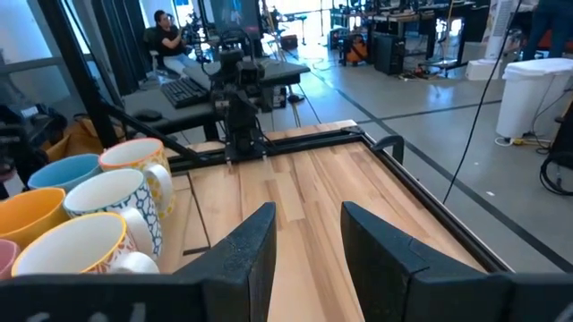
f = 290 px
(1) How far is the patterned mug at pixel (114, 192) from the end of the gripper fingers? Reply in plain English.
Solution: From the fingertips, the distance to the patterned mug at pixel (114, 192) comes to 29.7 cm.
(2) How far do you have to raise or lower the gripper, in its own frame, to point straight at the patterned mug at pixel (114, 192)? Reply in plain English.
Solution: In the gripper's own frame, the vertical correction needed to align with the patterned mug at pixel (114, 192) is 8.8 cm down.
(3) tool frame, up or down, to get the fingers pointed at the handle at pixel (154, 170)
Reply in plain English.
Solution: For pointing at the handle at pixel (154, 170), the required vertical shift in the gripper frame is down.
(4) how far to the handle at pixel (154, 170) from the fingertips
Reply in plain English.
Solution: The handle at pixel (154, 170) lies roughly 32.2 cm from the fingertips.
